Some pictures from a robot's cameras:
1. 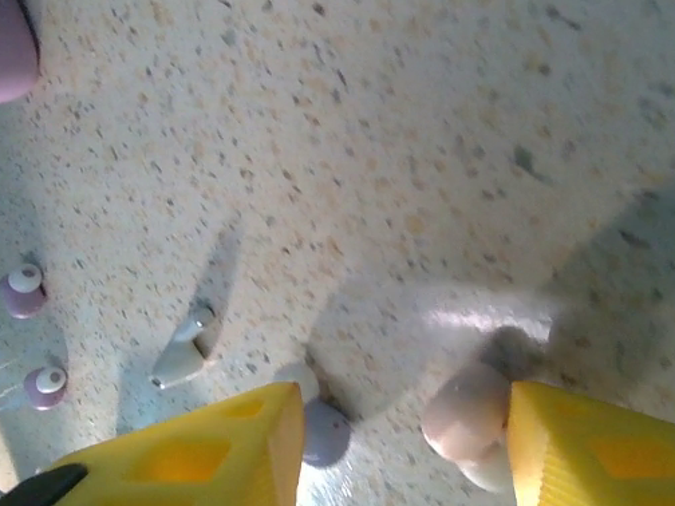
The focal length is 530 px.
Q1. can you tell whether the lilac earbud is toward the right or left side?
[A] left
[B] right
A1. A

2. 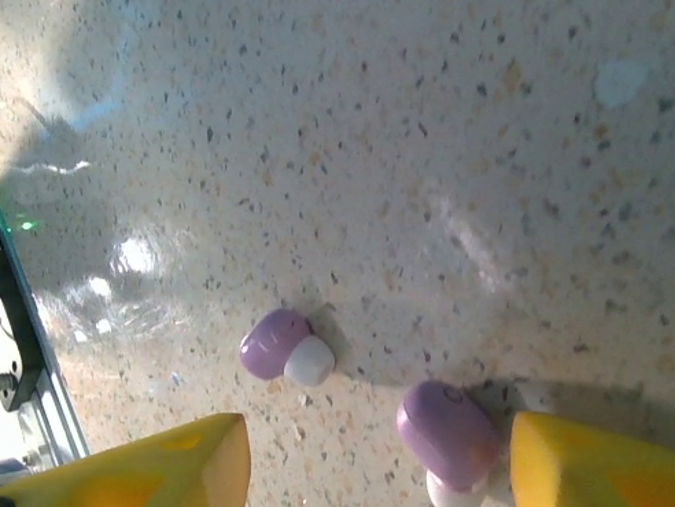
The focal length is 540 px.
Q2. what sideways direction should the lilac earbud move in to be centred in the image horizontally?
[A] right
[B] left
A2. B

